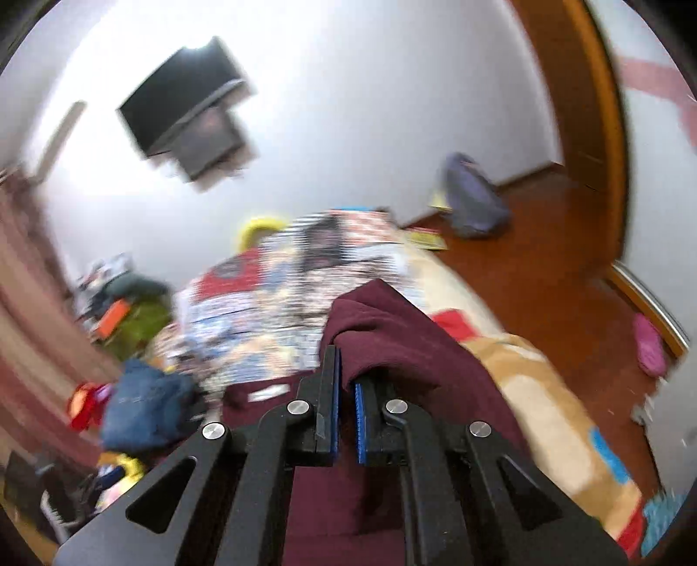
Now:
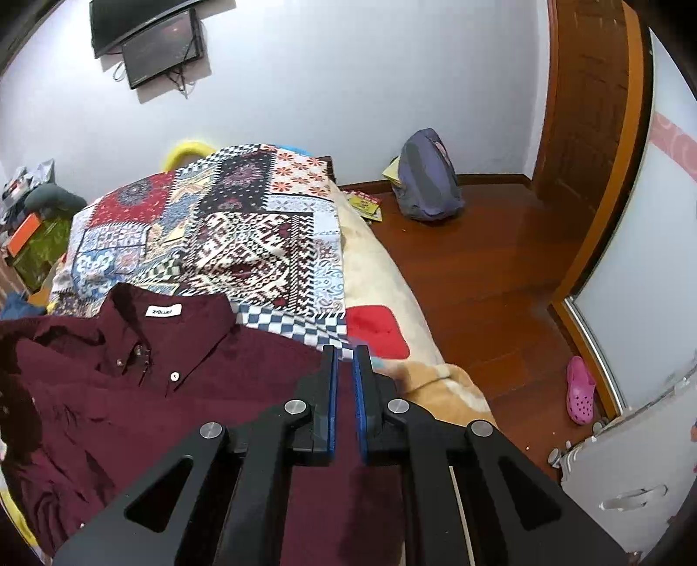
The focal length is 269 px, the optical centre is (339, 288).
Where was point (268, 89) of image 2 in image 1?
[311, 159]
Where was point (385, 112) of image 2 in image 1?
[415, 149]
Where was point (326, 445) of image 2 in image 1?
on the gripper
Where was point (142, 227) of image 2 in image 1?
[247, 294]
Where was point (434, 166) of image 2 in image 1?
[472, 185]
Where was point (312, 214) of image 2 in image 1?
[389, 257]
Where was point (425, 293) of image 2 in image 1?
[494, 299]
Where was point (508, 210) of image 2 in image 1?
[548, 200]
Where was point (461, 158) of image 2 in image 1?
[493, 171]
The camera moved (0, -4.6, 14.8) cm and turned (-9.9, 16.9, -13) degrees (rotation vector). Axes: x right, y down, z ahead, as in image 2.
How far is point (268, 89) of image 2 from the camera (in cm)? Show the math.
Match in image 1: (311, 159)
Lens distortion: too large to triangulate
Estimated depth ≈ 97.7 cm
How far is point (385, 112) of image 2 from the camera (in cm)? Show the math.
Match in image 1: (415, 149)
Lens distortion: too large to triangulate
Estimated depth ≈ 114.2 cm
